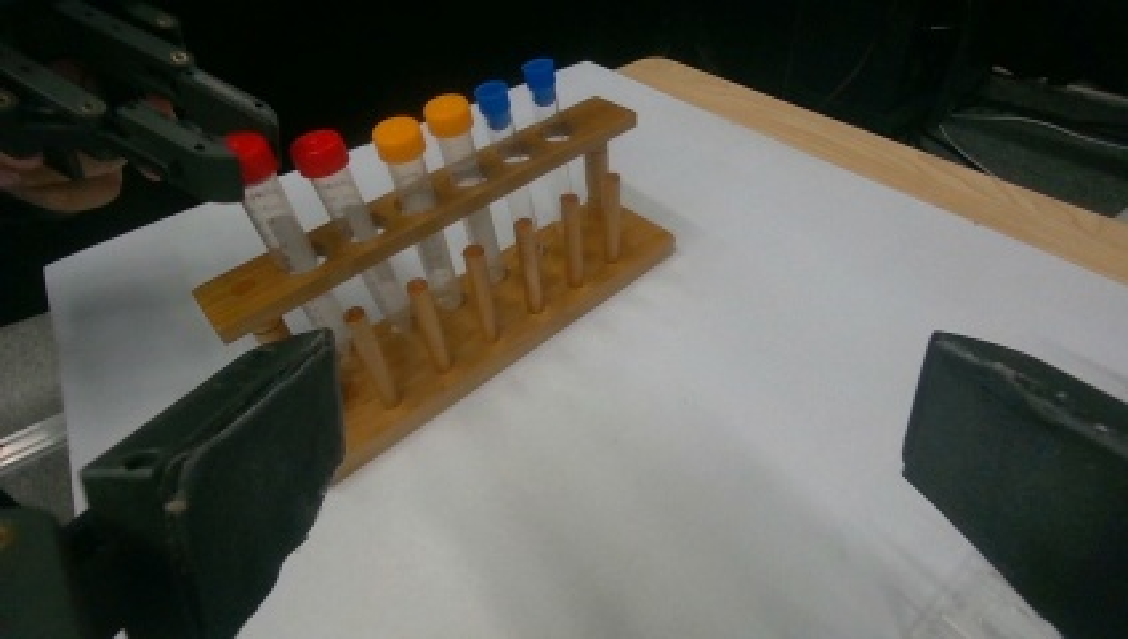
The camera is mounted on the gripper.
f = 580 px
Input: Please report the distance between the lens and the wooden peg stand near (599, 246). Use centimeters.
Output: about 35.3 cm
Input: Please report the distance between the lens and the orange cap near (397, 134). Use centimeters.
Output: about 24.3 cm
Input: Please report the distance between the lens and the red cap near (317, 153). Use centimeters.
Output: about 22.5 cm
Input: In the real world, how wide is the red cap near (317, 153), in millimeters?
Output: about 22 mm
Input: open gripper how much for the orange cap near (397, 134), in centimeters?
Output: about 1.9 cm
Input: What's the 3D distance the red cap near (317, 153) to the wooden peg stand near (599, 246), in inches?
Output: about 6.9 in
